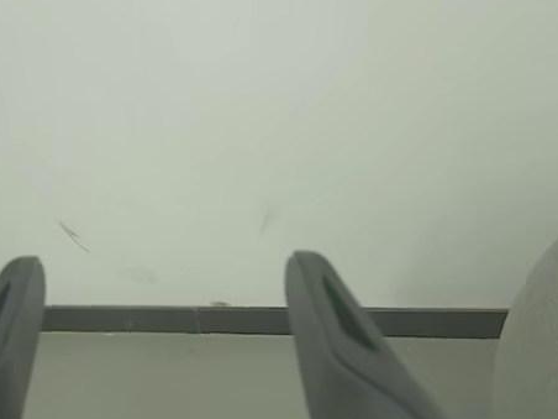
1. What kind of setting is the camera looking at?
It is looking at the bottom of a plain wall where it meets the floor.
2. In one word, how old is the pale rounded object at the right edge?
Unknown
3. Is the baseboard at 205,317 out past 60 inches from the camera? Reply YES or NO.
NO
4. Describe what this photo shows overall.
A pale, lightly scuffed wall meets a grey floor, with a dark strip running along the join. Two grey gripper fingers reach up from the bottom of the view. Part of a pale, rounded object shows at the right edge.
